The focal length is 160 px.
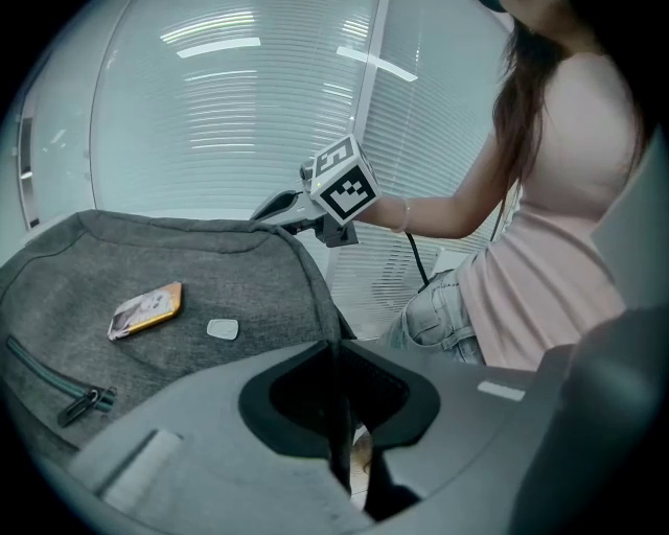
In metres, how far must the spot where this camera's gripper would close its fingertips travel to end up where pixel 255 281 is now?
0.092

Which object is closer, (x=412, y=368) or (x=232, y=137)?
(x=412, y=368)

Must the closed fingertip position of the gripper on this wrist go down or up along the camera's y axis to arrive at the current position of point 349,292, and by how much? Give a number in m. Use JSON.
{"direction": "down", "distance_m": 0.077}

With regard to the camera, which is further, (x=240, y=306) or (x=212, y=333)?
(x=240, y=306)

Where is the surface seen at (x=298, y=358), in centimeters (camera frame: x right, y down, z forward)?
(-2.0, 5.3, 8.0)

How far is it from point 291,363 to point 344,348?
36 mm

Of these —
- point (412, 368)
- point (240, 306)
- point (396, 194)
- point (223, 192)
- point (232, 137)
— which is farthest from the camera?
point (396, 194)

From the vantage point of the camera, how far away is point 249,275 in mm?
140

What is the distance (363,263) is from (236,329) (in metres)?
0.612

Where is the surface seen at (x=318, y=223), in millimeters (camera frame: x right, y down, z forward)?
(-22, -57, 211)

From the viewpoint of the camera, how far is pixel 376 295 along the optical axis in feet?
2.609

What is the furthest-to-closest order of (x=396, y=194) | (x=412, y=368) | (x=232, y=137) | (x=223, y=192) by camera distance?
(x=396, y=194), (x=223, y=192), (x=232, y=137), (x=412, y=368)

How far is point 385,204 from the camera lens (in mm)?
249

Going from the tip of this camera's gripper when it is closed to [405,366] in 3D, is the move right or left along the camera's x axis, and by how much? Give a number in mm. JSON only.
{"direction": "right", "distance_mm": 28}

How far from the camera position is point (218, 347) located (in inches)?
3.25

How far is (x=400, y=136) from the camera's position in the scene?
1.379 feet

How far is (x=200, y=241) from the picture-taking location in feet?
0.535

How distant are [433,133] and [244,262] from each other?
72.0 cm

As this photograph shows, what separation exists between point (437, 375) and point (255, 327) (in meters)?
0.114

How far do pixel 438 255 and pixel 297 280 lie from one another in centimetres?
78.7

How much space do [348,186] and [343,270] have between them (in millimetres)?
521

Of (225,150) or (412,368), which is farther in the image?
(225,150)

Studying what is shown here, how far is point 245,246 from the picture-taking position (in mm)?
175

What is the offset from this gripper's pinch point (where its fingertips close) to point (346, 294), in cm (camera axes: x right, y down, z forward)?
(5.0, 8.8, 63.4)

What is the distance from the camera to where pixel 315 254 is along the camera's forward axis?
1.992 feet

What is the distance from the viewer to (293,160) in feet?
1.387

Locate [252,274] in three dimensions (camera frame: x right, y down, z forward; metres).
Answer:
(-0.079, 0.009, 0.142)
